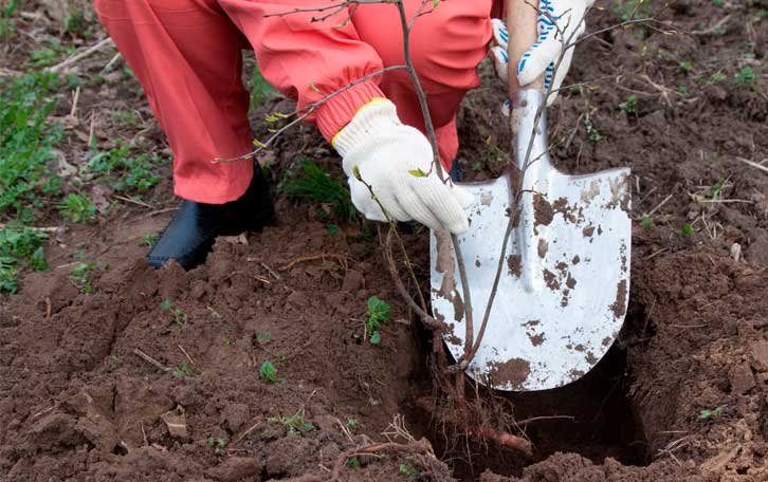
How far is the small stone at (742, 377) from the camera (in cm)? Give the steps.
Opposite edges: (742, 363), (742, 395)
Real size ≈ 7.4 cm
Size in pixels = 395 - 363 = 32 px
Focal length ≈ 740 px
Depth = focal length · real size / size in pixels = 740 · 7.4 / 32 = 171.1 cm
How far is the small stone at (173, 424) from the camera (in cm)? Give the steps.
Opposite edges: (170, 410), (185, 439)
Real size ≈ 7.5 cm
Size in pixels = √((185 - 170)² + (439 - 410)²) = 33 px
Depth = focal length · real size / size in pixels = 740 · 7.5 / 33 = 168.2 cm
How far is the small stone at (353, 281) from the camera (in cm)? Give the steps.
Opposite edges: (352, 269), (352, 292)
Real size ≈ 6.6 cm
Size in pixels = 292 - 269 = 23 px
Depth = focal length · real size / size in pixels = 740 · 6.6 / 23 = 212.3 cm
